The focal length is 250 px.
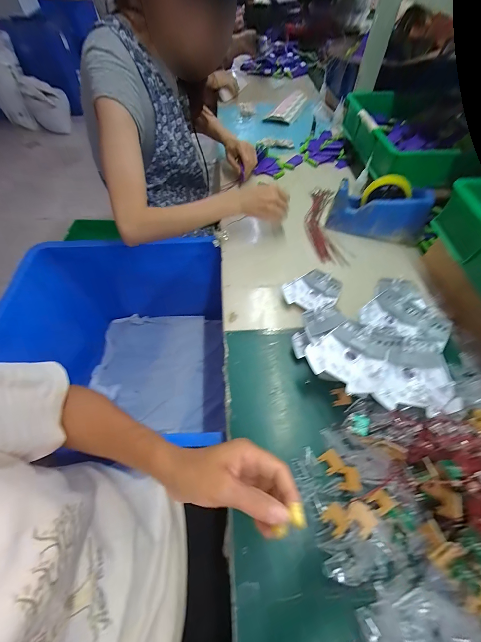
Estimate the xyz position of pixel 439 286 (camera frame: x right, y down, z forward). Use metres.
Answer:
(0.394, -0.068, 0.503)

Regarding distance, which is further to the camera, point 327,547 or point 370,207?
point 370,207

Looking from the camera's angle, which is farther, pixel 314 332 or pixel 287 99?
pixel 287 99

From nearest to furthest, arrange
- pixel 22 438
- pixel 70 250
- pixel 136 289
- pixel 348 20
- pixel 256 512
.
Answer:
1. pixel 256 512
2. pixel 22 438
3. pixel 70 250
4. pixel 136 289
5. pixel 348 20

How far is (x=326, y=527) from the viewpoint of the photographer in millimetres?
306

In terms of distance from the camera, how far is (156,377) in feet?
2.626

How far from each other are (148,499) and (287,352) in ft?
1.039

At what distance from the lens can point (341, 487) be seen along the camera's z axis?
0.319m

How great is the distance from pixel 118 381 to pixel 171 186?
22.91 inches

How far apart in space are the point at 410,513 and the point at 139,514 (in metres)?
0.361

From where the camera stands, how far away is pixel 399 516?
29.7cm

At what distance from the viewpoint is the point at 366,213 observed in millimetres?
548

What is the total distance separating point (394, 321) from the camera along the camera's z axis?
0.433 meters

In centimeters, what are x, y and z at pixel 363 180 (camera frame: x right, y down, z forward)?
(30.2, -34.6, 62.6)

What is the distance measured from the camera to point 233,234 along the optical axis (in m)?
0.600

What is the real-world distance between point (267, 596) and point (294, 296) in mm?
412

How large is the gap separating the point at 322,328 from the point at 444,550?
0.933ft

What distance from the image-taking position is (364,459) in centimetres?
32.8

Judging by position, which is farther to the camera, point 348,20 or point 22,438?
point 348,20

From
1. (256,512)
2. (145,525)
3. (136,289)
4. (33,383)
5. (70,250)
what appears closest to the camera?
(256,512)

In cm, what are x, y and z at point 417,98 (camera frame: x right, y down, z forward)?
(48.6, -61.2, 69.9)

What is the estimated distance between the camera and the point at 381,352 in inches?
14.23
